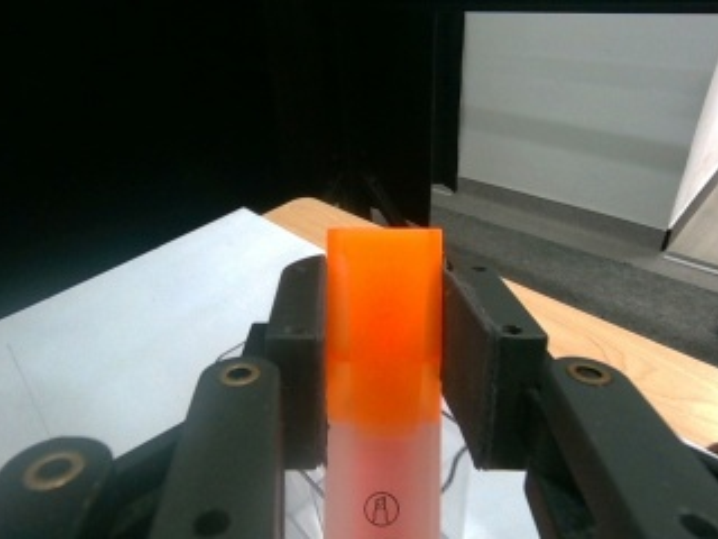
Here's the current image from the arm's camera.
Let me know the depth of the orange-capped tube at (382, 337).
0.09 m.

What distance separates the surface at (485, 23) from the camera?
1.61 m.

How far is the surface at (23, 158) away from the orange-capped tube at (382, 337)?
0.95 m.

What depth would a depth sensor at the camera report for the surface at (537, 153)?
1.70 m.

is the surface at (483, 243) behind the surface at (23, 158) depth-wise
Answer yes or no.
Yes.

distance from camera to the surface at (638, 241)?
1.57 m.

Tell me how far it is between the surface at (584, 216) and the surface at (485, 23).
0.72 m.

